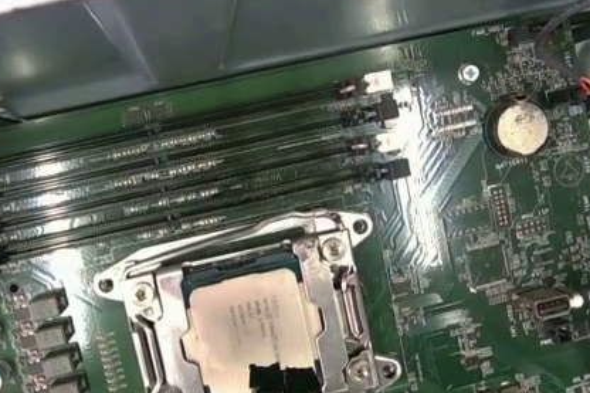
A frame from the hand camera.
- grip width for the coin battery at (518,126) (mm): 23
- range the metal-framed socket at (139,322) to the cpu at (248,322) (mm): 39
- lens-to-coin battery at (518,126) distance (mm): 207
